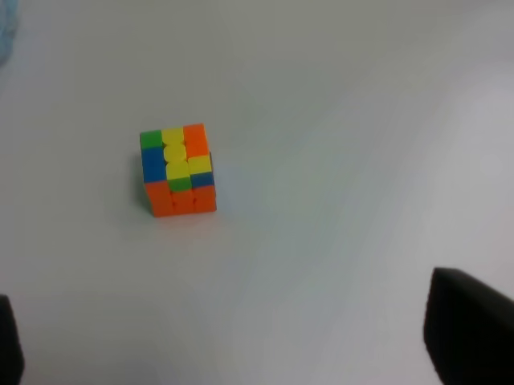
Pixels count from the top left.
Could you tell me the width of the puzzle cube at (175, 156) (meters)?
0.056 meters.
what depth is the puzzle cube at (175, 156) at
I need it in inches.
16.2 inches.
